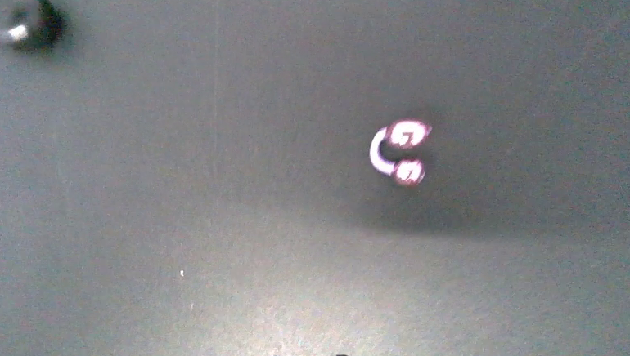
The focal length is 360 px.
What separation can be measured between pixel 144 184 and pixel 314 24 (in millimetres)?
128

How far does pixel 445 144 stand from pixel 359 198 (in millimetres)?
47

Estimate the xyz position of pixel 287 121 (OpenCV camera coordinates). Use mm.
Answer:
(-14, -29, 182)

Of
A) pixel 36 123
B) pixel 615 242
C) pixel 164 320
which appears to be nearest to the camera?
pixel 615 242

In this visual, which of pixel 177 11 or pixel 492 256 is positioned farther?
pixel 177 11

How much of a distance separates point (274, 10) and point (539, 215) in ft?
0.533

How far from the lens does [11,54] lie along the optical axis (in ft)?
0.718

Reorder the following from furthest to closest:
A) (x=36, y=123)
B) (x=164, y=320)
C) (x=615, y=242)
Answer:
(x=36, y=123), (x=164, y=320), (x=615, y=242)

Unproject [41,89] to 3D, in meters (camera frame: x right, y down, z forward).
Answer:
(-0.172, -0.056, 0.213)

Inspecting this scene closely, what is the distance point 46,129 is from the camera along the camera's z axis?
0.211m

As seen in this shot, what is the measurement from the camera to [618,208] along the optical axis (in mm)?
153

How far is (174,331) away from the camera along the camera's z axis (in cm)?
18.8

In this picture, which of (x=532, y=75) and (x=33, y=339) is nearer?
(x=532, y=75)

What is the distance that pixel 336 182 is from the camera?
176 millimetres

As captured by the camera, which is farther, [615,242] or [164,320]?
[164,320]

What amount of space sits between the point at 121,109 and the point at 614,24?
0.247m

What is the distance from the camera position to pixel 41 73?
8.41 inches

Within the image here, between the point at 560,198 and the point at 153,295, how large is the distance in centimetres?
20.6

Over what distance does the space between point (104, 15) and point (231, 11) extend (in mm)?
84

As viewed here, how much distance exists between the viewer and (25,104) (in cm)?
21.5

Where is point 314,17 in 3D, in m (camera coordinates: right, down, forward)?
(0.000, -0.083, 0.182)

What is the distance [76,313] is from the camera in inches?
7.86

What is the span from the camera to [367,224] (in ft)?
0.564
